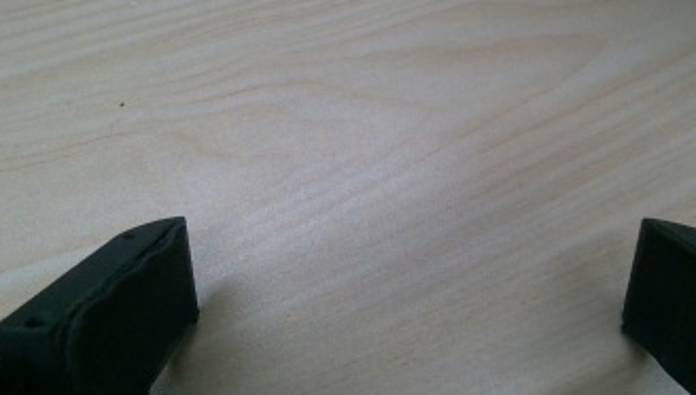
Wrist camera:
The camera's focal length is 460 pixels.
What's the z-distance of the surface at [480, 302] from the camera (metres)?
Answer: 0.098 metres
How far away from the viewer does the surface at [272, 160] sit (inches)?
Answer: 4.6 inches
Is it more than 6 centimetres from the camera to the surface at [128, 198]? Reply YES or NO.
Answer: YES
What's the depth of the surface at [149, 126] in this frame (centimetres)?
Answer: 12.4 centimetres
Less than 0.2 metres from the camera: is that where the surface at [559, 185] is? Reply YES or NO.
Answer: YES
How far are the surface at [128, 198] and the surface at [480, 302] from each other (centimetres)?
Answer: 8.6 centimetres
